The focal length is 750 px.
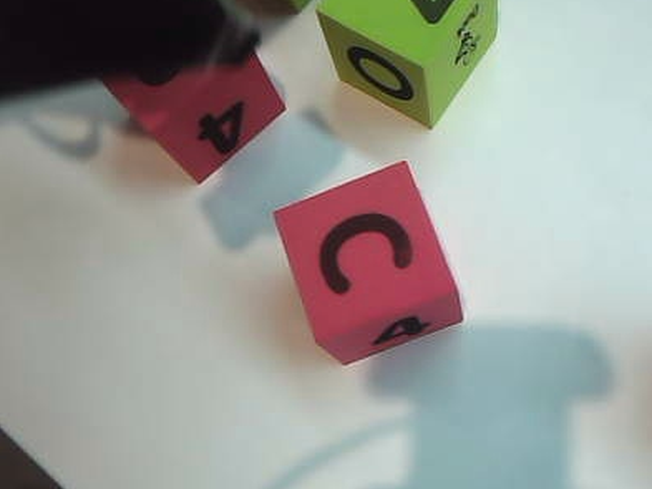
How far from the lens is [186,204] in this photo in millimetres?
331

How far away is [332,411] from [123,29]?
0.168m

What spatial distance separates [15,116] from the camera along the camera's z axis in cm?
36.3

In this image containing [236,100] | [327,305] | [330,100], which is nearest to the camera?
[327,305]

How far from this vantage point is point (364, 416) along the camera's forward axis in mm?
287

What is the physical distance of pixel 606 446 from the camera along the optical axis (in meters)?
0.265

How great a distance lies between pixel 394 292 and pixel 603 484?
0.105 meters

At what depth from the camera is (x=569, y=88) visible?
0.310m

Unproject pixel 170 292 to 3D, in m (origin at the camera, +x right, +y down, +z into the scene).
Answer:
(-0.065, 0.020, 0.320)

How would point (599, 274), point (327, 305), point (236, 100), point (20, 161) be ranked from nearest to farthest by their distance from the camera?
point (327, 305)
point (599, 274)
point (236, 100)
point (20, 161)

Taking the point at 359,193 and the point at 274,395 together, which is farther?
the point at 274,395

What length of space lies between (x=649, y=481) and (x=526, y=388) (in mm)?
53

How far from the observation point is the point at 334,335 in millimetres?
249

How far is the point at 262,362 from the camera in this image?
0.991 ft

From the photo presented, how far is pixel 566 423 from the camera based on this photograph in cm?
27.1

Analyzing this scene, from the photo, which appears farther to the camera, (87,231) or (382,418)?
(87,231)

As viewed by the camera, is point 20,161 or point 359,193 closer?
point 359,193

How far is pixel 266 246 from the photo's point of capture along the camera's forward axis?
317 millimetres

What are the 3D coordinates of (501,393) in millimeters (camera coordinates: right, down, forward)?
(66, 56, 279)

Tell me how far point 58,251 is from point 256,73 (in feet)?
0.386

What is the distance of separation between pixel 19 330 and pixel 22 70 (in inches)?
7.60

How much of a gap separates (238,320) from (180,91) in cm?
9.2

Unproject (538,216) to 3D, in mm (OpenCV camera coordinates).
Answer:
(85, -11, 297)
